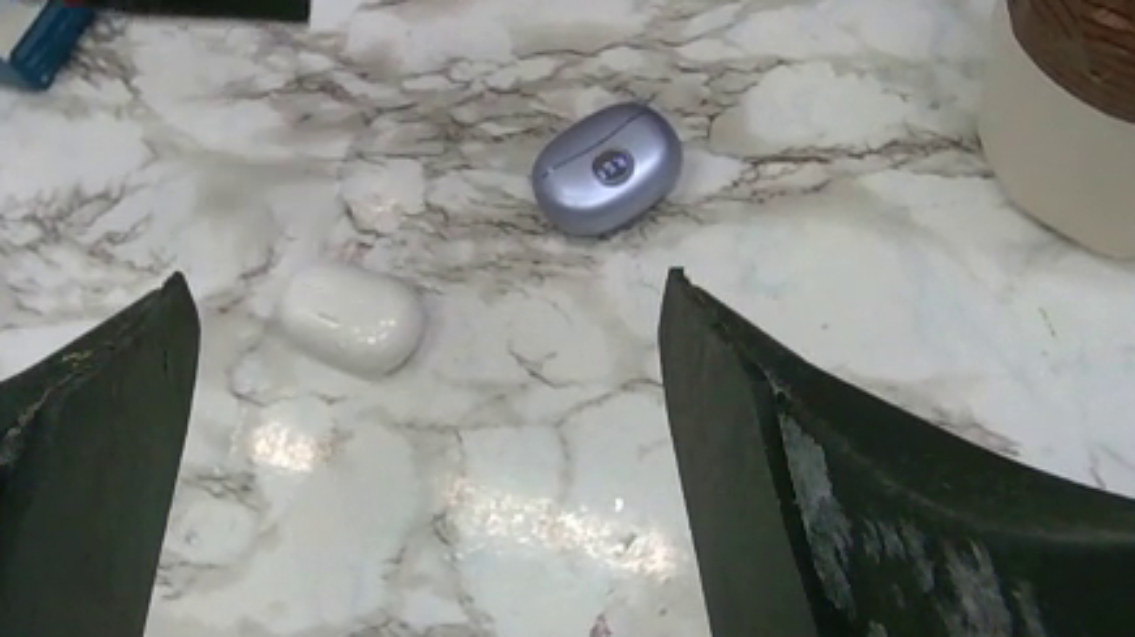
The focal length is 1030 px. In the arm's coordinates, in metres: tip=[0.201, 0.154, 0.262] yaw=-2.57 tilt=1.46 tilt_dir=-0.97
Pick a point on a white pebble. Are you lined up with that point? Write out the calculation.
White pebble: at (350, 317)
Going straight down, the gripper lands at: (673, 621)
Offset right in the picture ≈ -0.120 m
Offset up in the picture ≈ 0.128 m
Picture right, in the arm's axes = (cos(yaw), sin(yaw)) = (cos(-2.57), sin(-2.57)) = (-0.841, -0.541)
Picture up, in the arm's axes = (-sin(yaw), cos(yaw)) = (0.541, -0.841)
Move = offset right · picture right + offset up · picture up = -0.120 · (-0.841, -0.541) + 0.128 · (0.541, -0.841) = (0.170, -0.043) m
New position = tip + move = (0.201, 0.154) + (0.170, -0.043) = (0.371, 0.111) m
Length of the move = √(0.170² + (-0.043)²) = 0.175 m
Lined up (within 0.02 m)? 0.175 ≥ 0.02, so no
